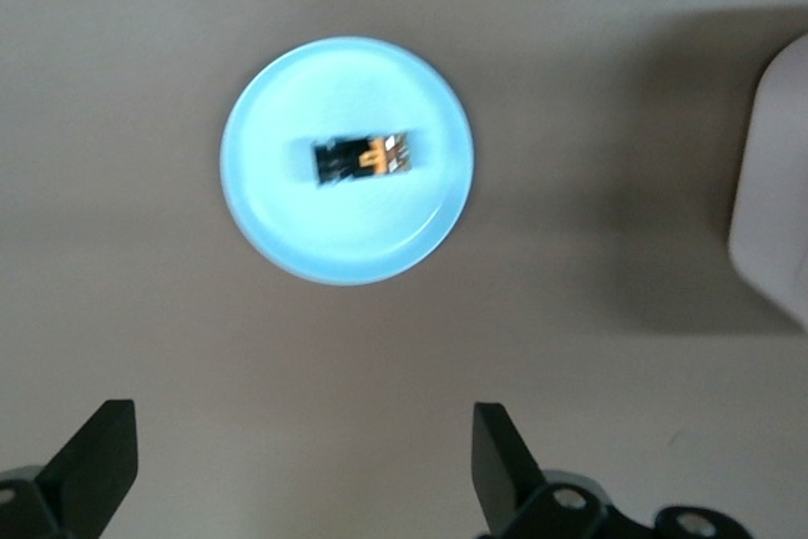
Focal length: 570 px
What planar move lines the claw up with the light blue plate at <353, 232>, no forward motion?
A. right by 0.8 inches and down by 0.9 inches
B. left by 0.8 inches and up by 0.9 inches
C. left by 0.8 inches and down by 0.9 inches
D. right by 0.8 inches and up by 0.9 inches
D
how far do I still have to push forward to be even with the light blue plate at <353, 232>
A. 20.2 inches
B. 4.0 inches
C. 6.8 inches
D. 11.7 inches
D
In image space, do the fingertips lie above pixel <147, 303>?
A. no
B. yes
A
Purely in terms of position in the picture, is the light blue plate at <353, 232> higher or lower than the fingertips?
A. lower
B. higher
B
